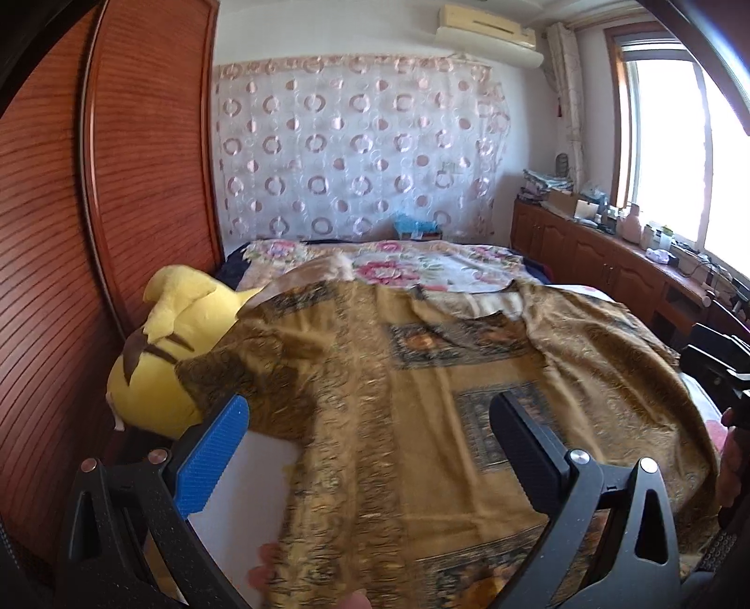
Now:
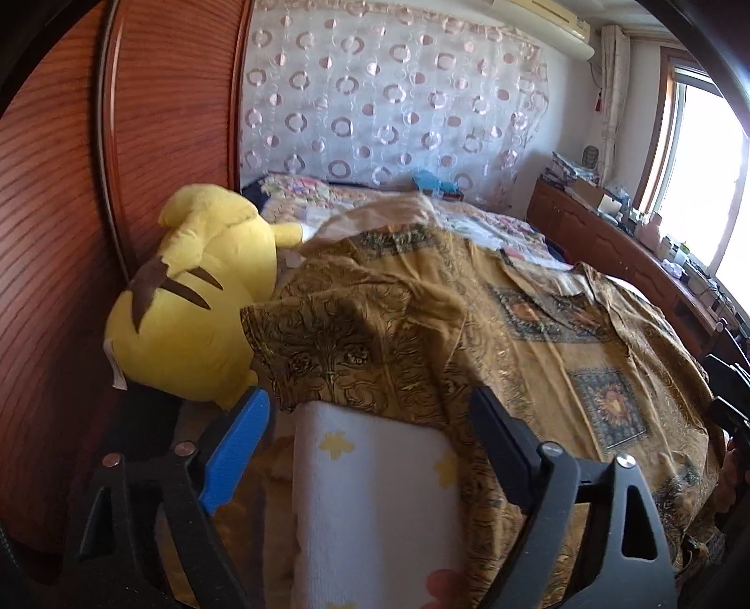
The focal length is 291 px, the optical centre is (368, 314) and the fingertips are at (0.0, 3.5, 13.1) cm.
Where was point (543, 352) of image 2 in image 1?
[425, 377]
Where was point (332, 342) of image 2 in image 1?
[234, 381]
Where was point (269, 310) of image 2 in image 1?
[189, 362]
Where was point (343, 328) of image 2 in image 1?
[237, 371]
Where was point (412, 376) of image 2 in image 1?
[282, 403]
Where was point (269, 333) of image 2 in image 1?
[190, 378]
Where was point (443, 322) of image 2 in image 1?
[307, 361]
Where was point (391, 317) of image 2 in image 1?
[268, 361]
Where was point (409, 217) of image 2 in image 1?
[320, 276]
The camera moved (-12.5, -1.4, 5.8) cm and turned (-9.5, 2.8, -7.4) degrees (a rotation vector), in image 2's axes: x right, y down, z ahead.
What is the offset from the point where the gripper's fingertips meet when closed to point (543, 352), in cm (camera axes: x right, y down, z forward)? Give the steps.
Same point in image 1: (425, 377)
Lens distortion: too large to triangulate
Depth by eye: about 23.4 cm
Right of the camera: about 16.4 cm
Down from the camera: about 3.5 cm
From the fingertips = (right, down, depth) - fingertips = (16.4, 3.5, 23.4) - (0.0, 3.5, 13.1) = (16.4, 0.0, 10.3) cm
Is that point where the fingertips would close? no
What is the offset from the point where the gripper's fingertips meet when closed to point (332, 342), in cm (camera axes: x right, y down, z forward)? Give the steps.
Same point in image 1: (234, 381)
Lens distortion: too large to triangulate
Depth by eye: about 19.2 cm
Right of the camera = (x - centre x) * depth / focal length = (332 - 368) * 19.2 / 291 = -2.4 cm
Down from the camera = (y - centre y) * depth / focal length = (342 - 314) * 19.2 / 291 = 1.8 cm
From the fingertips = (right, down, depth) - fingertips = (-2.4, 1.8, 19.2) - (0.0, 3.5, 13.1) = (-2.4, -1.7, 6.1) cm
Is that point where the fingertips would close? no
